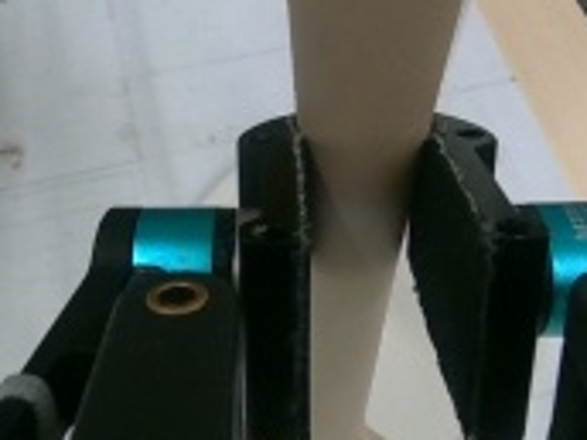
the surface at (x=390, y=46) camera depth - 0.077 metres
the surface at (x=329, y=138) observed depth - 0.091 metres
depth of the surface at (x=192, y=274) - 0.072 metres
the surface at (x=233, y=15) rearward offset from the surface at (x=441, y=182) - 0.427 metres
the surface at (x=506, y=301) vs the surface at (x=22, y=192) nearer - The surface at (x=506, y=301)
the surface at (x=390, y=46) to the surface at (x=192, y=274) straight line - 0.031 metres
